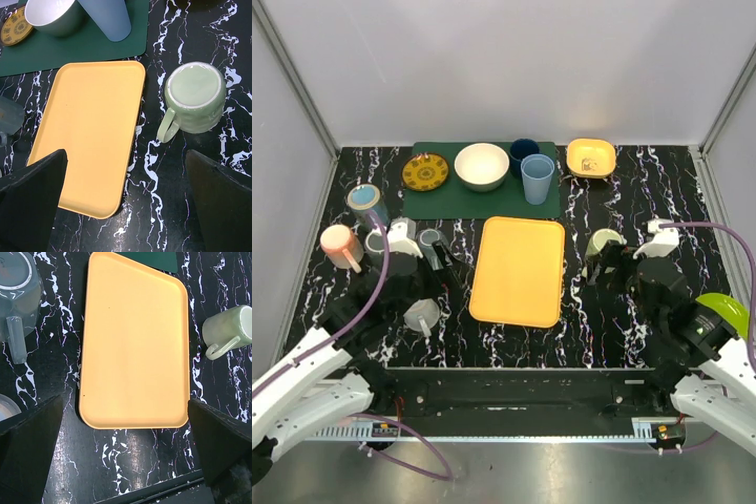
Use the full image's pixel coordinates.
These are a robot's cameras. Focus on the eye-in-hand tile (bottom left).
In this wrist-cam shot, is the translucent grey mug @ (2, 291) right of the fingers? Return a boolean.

False

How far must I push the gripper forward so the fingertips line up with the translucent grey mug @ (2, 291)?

0.101 m

